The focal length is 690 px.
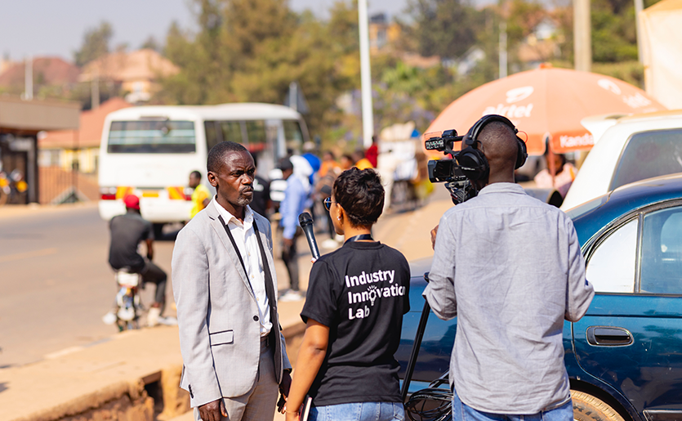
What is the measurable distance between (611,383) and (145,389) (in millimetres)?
3166

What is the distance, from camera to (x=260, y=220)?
317 cm

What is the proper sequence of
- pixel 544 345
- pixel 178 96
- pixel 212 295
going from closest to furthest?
pixel 544 345
pixel 212 295
pixel 178 96

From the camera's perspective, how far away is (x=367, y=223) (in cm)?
267

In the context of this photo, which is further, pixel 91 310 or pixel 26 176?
pixel 26 176

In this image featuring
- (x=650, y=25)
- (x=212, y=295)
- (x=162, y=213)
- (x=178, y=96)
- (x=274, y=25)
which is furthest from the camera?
(x=178, y=96)

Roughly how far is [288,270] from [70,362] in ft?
12.6

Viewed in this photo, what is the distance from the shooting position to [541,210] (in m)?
2.33

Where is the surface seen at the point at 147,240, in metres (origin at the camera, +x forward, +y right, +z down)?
(7.60, -2.13, 0.33)

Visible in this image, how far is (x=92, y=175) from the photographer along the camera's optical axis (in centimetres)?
4856

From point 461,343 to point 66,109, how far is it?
29958mm

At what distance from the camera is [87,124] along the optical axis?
5591cm

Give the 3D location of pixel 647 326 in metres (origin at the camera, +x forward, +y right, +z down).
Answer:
(3.15, 1.40, 0.53)

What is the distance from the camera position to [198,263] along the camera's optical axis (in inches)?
109

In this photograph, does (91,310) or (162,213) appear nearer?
(91,310)

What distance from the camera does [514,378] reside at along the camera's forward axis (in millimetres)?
2273

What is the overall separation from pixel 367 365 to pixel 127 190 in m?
13.5

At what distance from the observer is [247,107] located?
18.5 metres

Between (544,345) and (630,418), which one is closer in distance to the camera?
(544,345)

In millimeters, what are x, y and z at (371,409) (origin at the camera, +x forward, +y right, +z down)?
(2553, 111, 732)

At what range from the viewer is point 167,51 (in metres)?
66.8

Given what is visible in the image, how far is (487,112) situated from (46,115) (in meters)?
25.7

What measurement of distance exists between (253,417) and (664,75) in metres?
7.29
